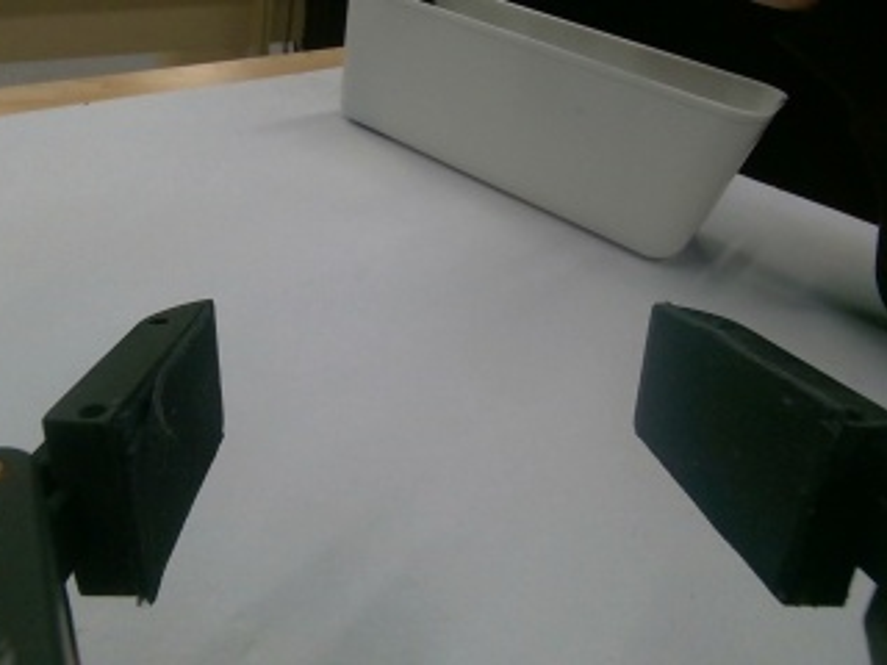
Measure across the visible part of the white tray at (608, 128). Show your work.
True size: about 25.8 cm
Edges: (346, 50), (730, 178)
Size in pixels = sqrt((730 - 346)^2 + (178 - 50)^2) = 405 px
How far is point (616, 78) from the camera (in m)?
0.32
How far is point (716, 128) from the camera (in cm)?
30.7
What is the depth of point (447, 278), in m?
0.31
